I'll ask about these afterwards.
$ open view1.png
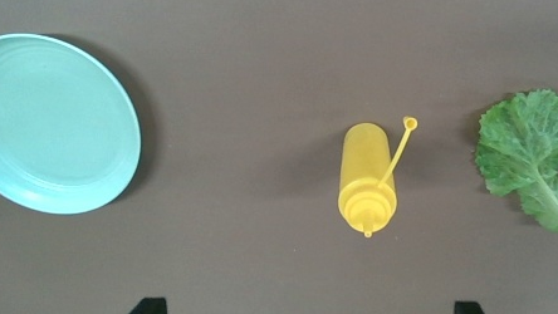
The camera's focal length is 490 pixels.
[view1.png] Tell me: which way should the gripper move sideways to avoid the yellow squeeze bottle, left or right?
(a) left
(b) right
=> (a)
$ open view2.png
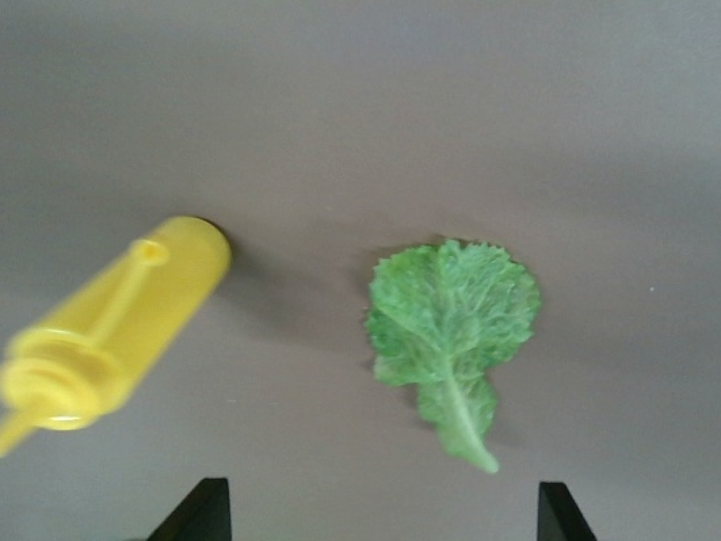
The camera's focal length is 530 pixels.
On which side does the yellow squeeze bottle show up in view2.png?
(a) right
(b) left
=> (b)
